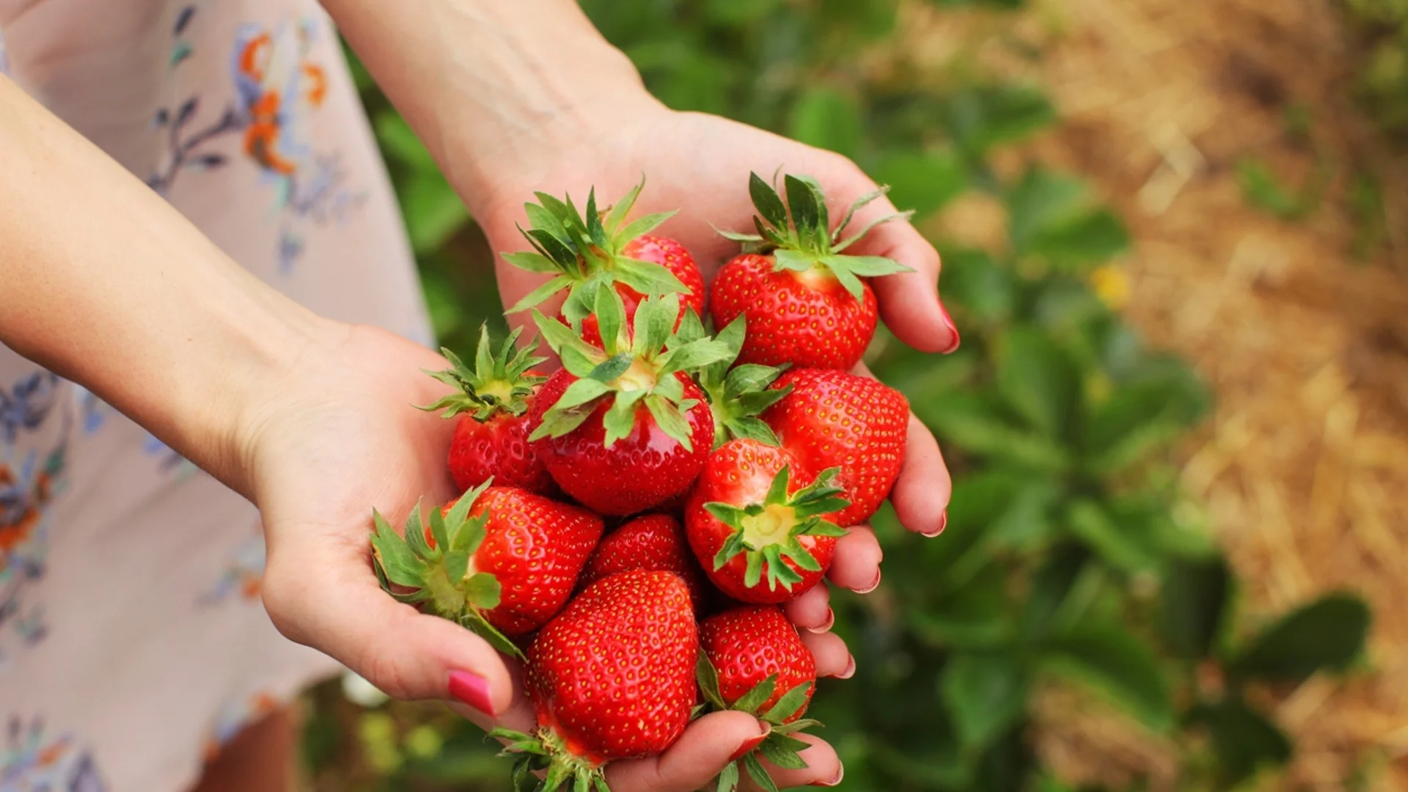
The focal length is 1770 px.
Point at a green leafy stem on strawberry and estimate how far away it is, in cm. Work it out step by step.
Location: (627, 369)
Edges: (528, 435), (721, 342)
Span in pixels = sqrt((721 - 528)**2 + (435 - 342)**2) = 214 px
Real span ~ 5.4 cm
Distance from the camera = focal length * real span / span in pixels = 1770 * 5.4 / 214 = 44.7 cm
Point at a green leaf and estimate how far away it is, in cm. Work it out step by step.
Location: (1307, 642)
Edges: (1231, 672), (1368, 614)
Span in pixels = sqrt((1368 - 1231)**2 + (672 - 614)**2) = 149 px
Real span ~ 5.9 cm
Distance from the camera = focal length * real span / span in pixels = 1770 * 5.9 / 149 = 70.1 cm
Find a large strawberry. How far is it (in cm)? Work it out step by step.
Location: (488, 559)
Edges: (375, 565), (595, 545)
Span in pixels = sqrt((595 - 375)**2 + (565 - 545)**2) = 221 px
Real span ~ 5.6 cm
Distance from the camera = focal length * real span / span in pixels = 1770 * 5.6 / 221 = 44.9 cm
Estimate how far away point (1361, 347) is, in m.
0.95
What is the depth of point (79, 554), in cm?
52.8
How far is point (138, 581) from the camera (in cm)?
55.9
